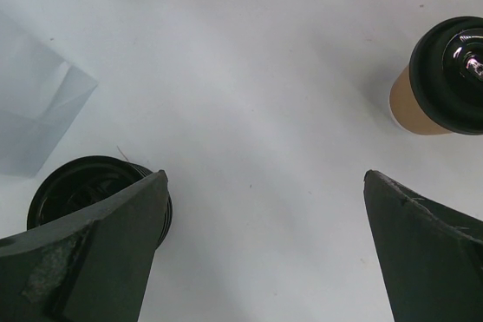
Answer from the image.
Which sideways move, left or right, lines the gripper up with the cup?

Right.

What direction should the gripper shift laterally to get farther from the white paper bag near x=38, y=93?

Right.

